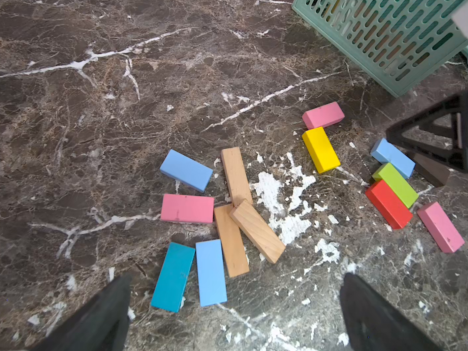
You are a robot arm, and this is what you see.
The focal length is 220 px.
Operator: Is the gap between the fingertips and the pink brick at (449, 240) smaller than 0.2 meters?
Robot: no
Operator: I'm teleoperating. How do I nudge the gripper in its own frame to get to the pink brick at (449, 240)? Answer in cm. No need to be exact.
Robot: right 30 centimeters, down 14 centimeters and forward 16 centimeters
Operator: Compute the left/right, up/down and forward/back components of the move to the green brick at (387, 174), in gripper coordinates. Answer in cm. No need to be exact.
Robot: right 22 centimeters, down 8 centimeters and forward 22 centimeters
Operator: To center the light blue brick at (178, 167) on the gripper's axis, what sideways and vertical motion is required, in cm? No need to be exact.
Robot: left 7 centimeters and down 5 centimeters
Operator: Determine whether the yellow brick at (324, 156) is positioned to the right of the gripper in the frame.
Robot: yes
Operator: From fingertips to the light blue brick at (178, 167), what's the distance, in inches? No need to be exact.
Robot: 8 inches
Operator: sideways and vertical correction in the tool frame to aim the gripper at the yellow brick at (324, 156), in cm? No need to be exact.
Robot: right 12 centimeters and down 5 centimeters
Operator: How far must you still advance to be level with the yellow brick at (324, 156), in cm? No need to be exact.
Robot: 22 centimeters
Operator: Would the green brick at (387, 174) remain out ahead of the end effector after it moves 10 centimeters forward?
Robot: yes
